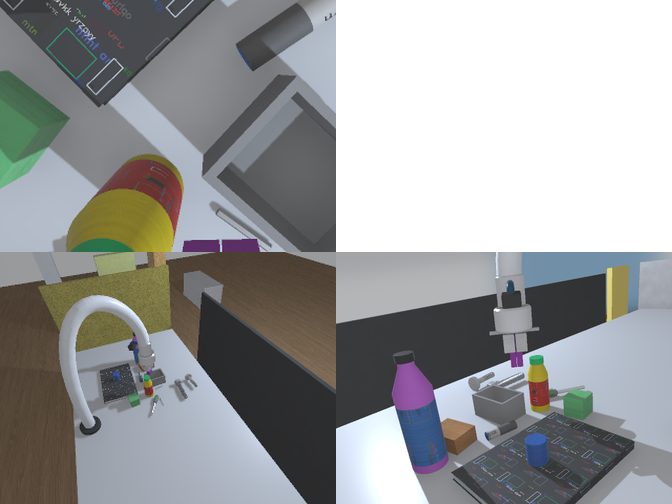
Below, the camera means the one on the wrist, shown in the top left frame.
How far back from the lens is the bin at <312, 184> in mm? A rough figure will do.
233 millimeters

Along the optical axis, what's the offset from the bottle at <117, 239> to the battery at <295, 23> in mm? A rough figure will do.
65 millimeters

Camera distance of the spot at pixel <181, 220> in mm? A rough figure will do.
248 millimeters

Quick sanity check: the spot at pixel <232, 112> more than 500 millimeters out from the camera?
No

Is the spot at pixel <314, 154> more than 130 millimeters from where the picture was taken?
Yes

